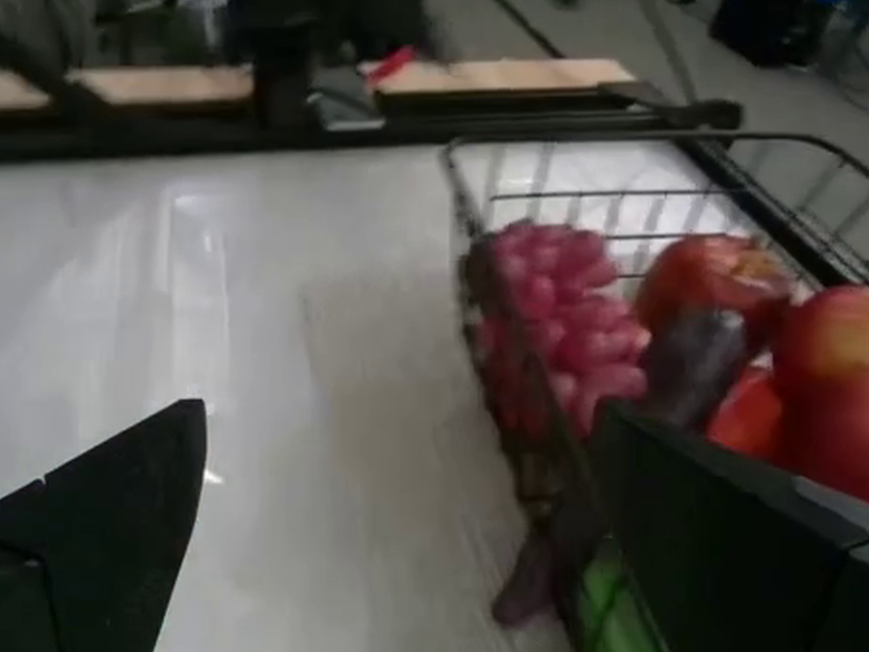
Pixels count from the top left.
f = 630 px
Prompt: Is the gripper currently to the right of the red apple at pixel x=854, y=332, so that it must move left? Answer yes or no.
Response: No.

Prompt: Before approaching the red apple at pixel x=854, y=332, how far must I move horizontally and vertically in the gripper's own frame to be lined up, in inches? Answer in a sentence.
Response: The alignment correction needed for the red apple at pixel x=854, y=332 in the gripper's own frame is 7.8 in to the right and 1.4 in down.

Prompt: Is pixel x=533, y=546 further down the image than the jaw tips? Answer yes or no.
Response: Yes.

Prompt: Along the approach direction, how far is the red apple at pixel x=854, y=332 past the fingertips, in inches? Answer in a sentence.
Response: In the pointing direction, the distance still to close between the jaws and the red apple at pixel x=854, y=332 is 5.8 in.

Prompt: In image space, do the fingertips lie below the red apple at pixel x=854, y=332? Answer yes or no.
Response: Yes.

